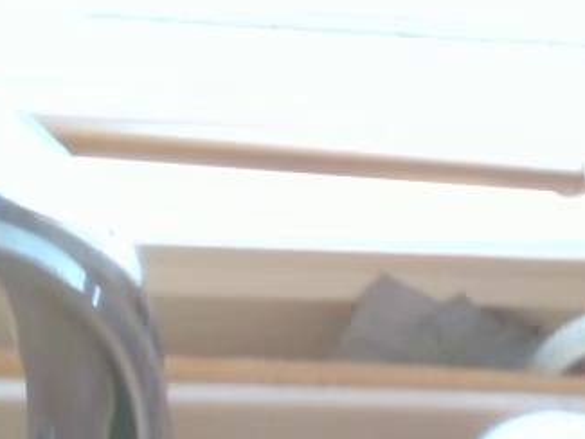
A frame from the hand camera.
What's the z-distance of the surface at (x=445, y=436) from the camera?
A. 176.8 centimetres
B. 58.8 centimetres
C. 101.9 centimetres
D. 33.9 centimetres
D. 33.9 centimetres
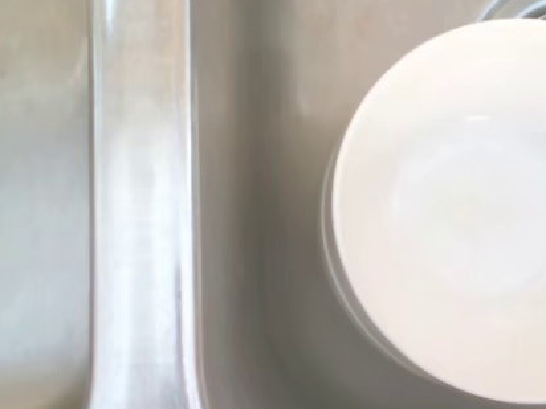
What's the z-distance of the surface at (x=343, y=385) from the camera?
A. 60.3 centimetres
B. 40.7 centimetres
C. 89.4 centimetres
B. 40.7 centimetres
